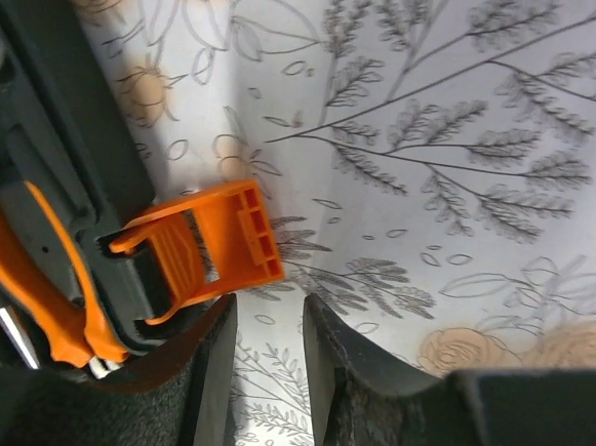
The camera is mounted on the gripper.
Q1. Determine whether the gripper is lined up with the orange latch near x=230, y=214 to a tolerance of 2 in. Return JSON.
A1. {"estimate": true}

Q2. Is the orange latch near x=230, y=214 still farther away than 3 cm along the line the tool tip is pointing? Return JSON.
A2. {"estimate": false}

